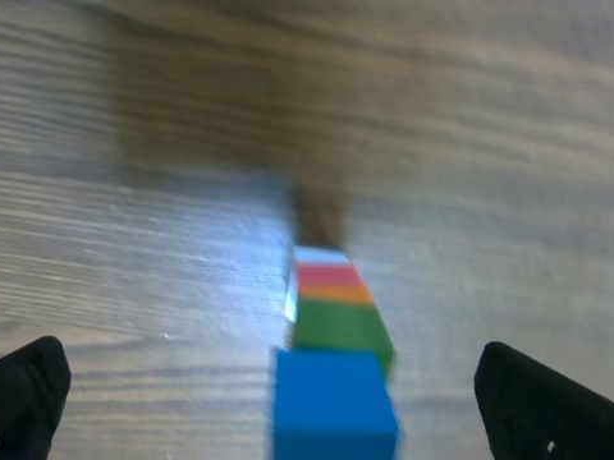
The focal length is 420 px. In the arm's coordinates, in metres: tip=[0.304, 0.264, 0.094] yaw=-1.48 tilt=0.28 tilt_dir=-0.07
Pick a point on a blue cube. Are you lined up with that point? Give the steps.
Blue cube: at (334, 396)
Where the gripper would land: (279, 222)
Error right in the image: about 0.014 m
Error up in the image: about -0.011 m
Image right, in the arm's axes = (cos(yaw), sin(yaw)) = (cos(-1.48), sin(-1.48)) = (0.091, -0.996)
Image up, in the arm's axes = (-sin(yaw), cos(yaw)) = (0.996, 0.091)
Move = error right * image right + error up * image up = 0.014 * (0.091, -0.996) + (-0.011) * (0.996, 0.091) = (-0.010, -0.015) m
Target = tip + move = (0.304, 0.264) + (-0.010, -0.015) = (0.294, 0.249) m
Length of the move = sqrt((-0.010)^2 + (-0.015)^2) = 0.018 m
Lined up (within 0.02 m)? 0.018 < 0.02, so yes
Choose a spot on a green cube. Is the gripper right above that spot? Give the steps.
Green cube: at (344, 331)
Where the gripper would land: (279, 222)
Error right in the image: about 0.020 m
Error up in the image: about -0.009 m
Image right, in the arm's axes = (cos(yaw), sin(yaw)) = (cos(-1.48), sin(-1.48)) = (0.091, -0.996)
Image up, in the arm's axes = (-sin(yaw), cos(yaw)) = (0.996, 0.091)
Move = error right * image right + error up * image up = 0.020 * (0.091, -0.996) + (-0.009) * (0.996, 0.091) = (-0.007, -0.021) m
Target = tip + move = (0.304, 0.264) + (-0.007, -0.021) = (0.297, 0.243) m
Length of the move = sqrt((-0.007)^2 + (-0.021)^2) = 0.022 m
Lined up (within 0.02 m)? 0.022 >= 0.02, so no
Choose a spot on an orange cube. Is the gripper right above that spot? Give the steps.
Orange cube: at (334, 293)
Where the gripper would land: (279, 222)
Error right in the image: about 0.019 m
Error up in the image: about -0.008 m
Image right, in the arm's axes = (cos(yaw), sin(yaw)) = (cos(-1.48), sin(-1.48)) = (0.091, -0.996)
Image up, in the arm's axes = (-sin(yaw), cos(yaw)) = (0.996, 0.091)
Move = error right * image right + error up * image up = 0.019 * (0.091, -0.996) + (-0.008) * (0.996, 0.091) = (-0.006, -0.020) m
Target = tip + move = (0.304, 0.264) + (-0.006, -0.020) = (0.298, 0.244) m
Length of the move = sqrt((-0.006)^2 + (-0.020)^2) = 0.021 m
Lined up (within 0.02 m)? 0.021 >= 0.02, so no
